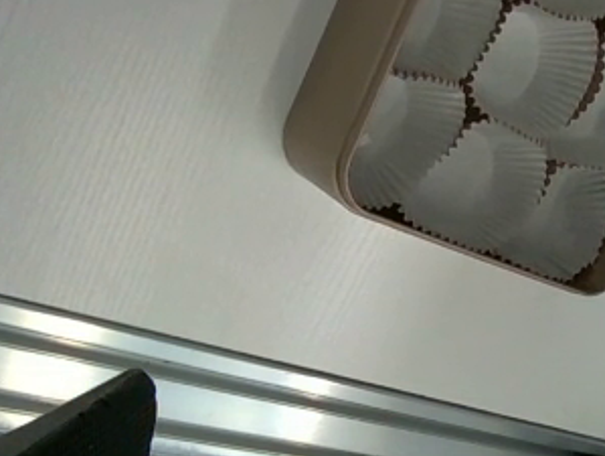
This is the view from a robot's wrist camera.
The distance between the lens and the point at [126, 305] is 0.36 meters.
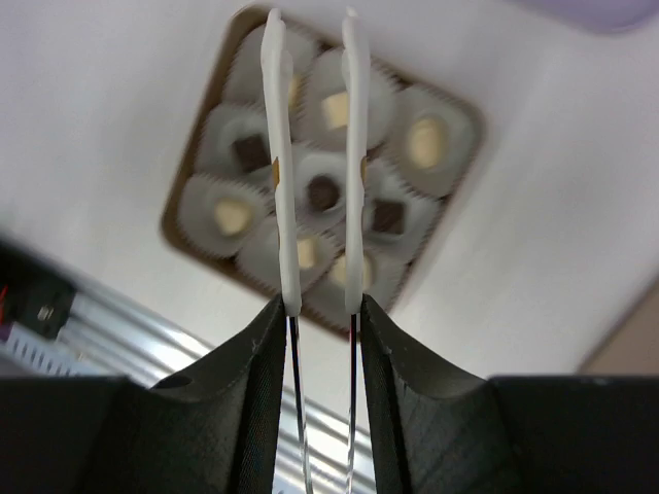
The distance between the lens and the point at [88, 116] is 0.35 meters.
